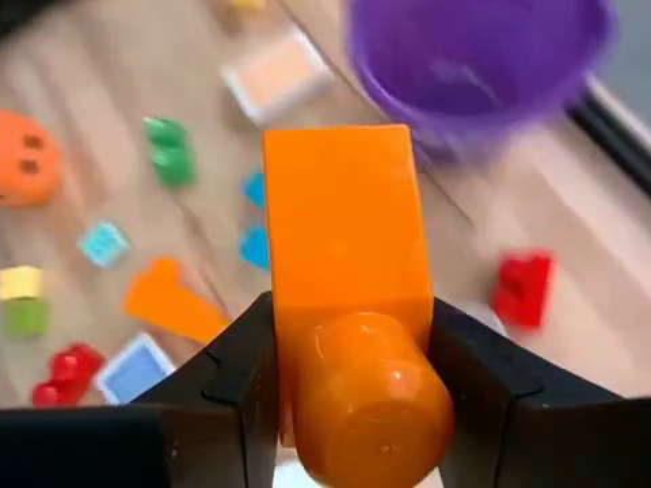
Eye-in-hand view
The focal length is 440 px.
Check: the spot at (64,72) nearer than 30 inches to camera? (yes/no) yes
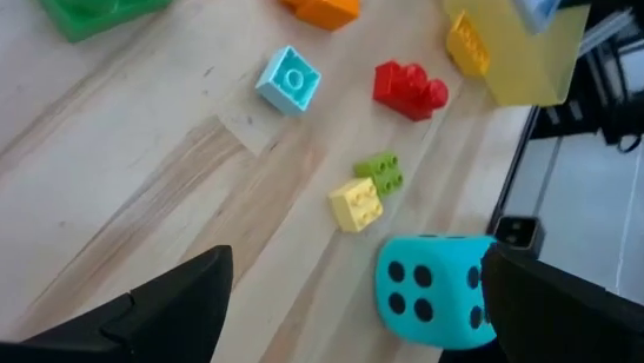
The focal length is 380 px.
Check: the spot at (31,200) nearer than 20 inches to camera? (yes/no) yes
